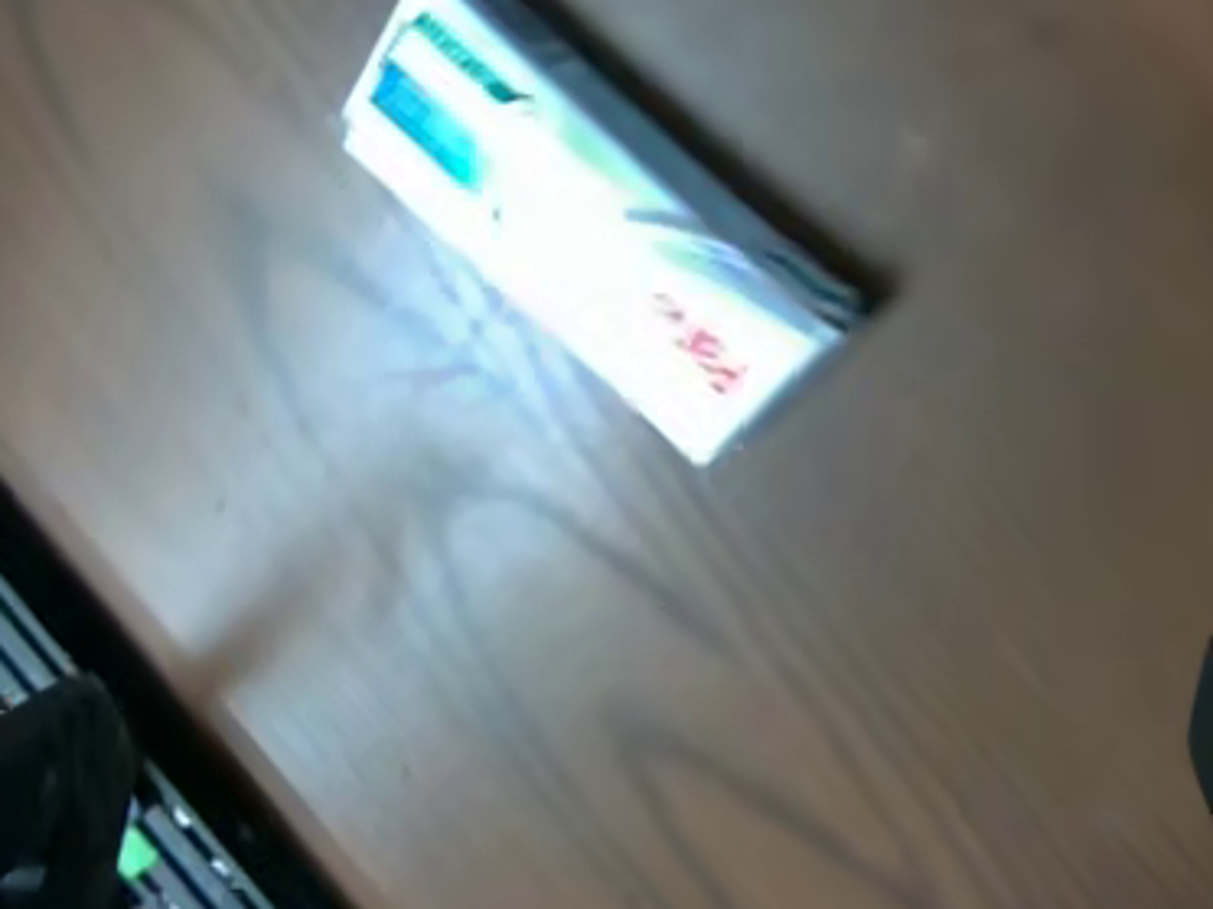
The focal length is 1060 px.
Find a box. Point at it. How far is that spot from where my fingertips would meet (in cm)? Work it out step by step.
Where the fingertips would meet: pixel (627, 742), depth: about 9.5 cm
Box: pixel (692, 307), depth: about 24.2 cm
Forward = object depth - fingertip depth = 24.2 - 9.5 = 14.7 cm
Right of the fingertips: about 1.5 cm
Down from the fingertips: about -4.5 cm
Total distance = sqrt(forward^2 + right^2 + down^2) = sqrt(14.7^2 + 1.5^2 + (-4.5)^2) = 15.4 cm
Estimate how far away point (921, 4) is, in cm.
22.7
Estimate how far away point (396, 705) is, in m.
0.352
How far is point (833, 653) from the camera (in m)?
0.288
